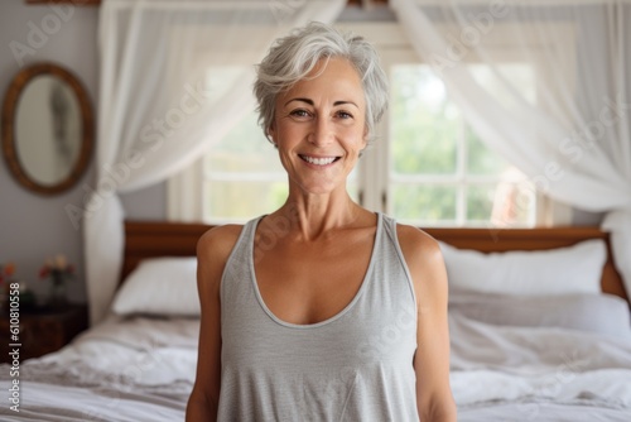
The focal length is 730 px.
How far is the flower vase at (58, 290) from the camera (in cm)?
426.2
